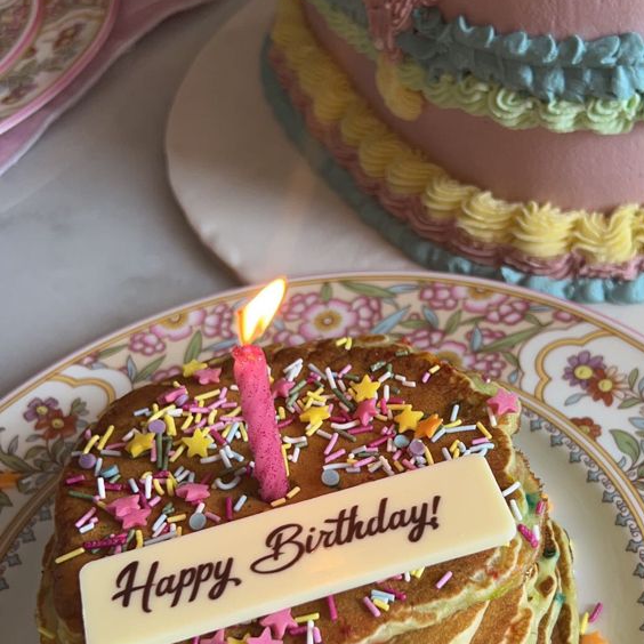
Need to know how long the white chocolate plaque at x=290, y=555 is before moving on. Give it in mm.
87 millimeters.

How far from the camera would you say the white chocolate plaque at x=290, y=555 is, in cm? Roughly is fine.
Its depth is about 37 centimeters.

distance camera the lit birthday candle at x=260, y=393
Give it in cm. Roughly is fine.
It's about 36 centimeters away.

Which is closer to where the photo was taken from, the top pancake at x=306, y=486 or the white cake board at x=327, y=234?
The top pancake is nearer.

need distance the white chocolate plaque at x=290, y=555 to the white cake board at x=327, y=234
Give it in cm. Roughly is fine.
Roughly 18 centimeters in a straight line.

